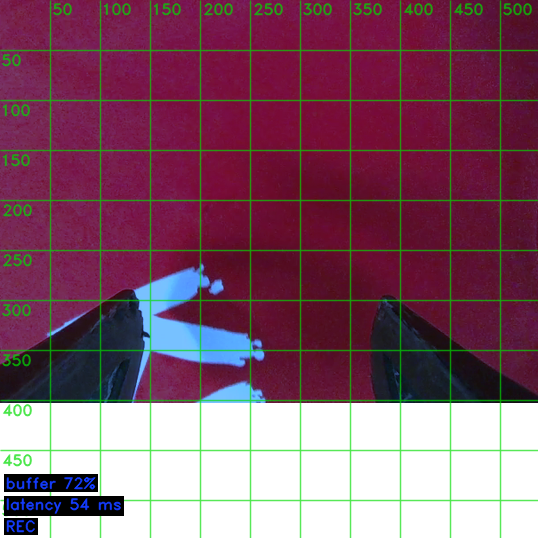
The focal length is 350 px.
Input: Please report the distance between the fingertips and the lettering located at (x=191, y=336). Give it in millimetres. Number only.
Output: 28
